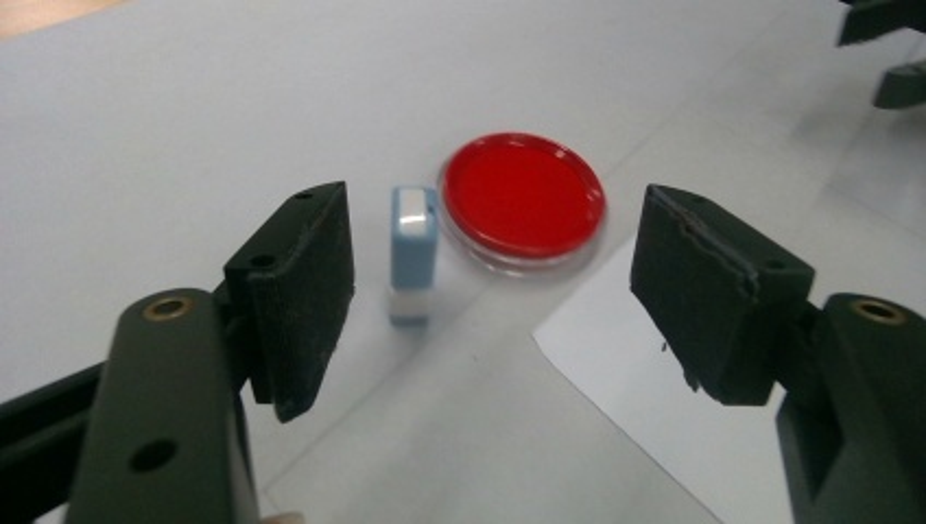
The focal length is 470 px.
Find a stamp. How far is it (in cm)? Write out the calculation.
Pixel: (416, 252)
Edges: (392, 254), (435, 256)
Size in the image = √((435 - 392)² + (256 - 254)²) = 43 px
Physical size ≈ 1.4 cm
Distance = focal length × physical size / size in the image = 470 × 1.4 / 43 = 15.3 cm
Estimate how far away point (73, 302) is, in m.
0.178
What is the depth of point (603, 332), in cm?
19.5
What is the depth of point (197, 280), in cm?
18.9
